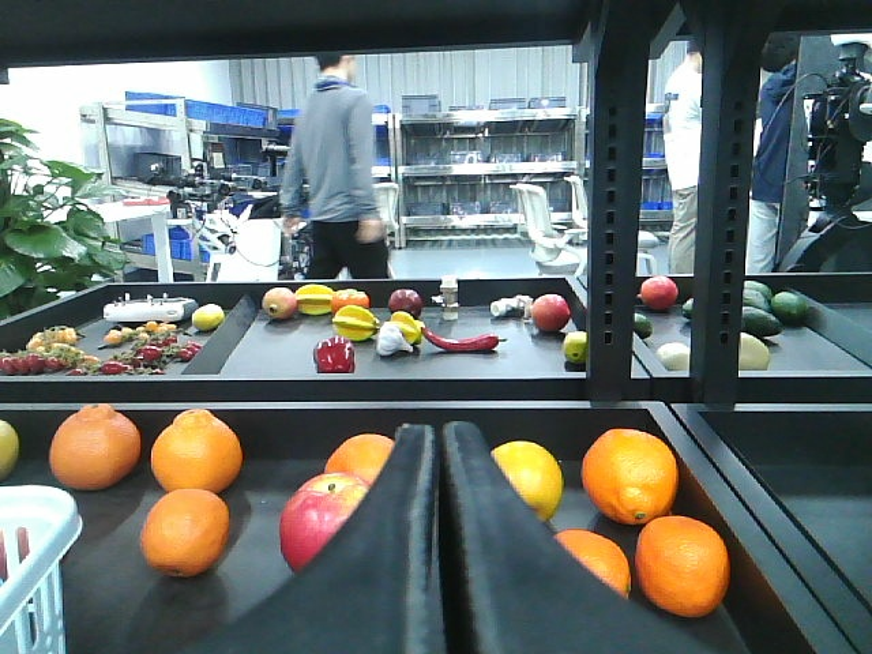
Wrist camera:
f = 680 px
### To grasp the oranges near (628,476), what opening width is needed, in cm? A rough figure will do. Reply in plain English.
The span of the oranges near (628,476) from edge to edge is 9 centimeters.

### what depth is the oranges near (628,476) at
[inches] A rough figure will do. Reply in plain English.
From the lens, the oranges near (628,476) is about 25 inches away.

